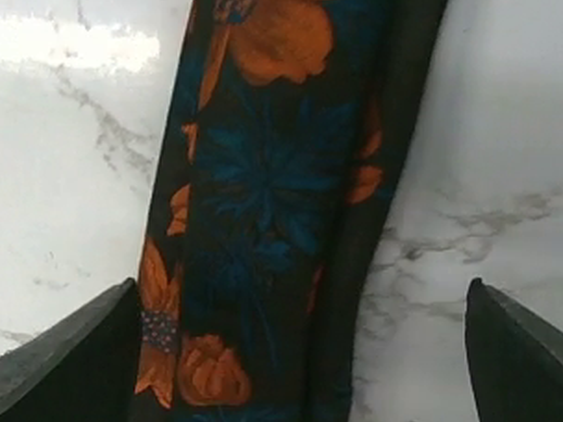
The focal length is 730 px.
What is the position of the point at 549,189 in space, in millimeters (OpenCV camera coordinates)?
(60, -5, 161)

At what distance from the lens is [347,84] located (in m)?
0.139

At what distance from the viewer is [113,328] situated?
133mm

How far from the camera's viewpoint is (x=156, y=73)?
156mm

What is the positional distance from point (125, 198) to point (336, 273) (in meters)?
0.051

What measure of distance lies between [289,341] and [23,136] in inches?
2.94

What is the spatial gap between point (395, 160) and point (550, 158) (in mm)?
37

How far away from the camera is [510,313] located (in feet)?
0.411

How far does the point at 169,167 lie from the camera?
15.8cm

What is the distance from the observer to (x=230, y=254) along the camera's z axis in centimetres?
15.3

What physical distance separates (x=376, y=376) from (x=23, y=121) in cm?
10.4

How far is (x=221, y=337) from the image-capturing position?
0.529 feet

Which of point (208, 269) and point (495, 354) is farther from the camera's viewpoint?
point (208, 269)

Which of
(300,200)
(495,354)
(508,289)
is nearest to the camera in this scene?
(495,354)

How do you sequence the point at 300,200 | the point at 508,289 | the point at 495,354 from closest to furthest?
the point at 495,354
the point at 300,200
the point at 508,289

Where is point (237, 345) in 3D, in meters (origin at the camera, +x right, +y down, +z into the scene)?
(-0.010, 0.030, 0.162)

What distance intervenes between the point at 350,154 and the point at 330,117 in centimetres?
1.0

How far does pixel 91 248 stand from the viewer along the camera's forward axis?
172 millimetres

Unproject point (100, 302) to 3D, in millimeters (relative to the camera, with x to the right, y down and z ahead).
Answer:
(-34, 17, 139)

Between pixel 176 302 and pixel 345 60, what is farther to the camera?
pixel 176 302

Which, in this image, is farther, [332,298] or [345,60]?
[332,298]

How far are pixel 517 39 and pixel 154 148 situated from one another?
82 mm

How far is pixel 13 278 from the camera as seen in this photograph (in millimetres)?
176
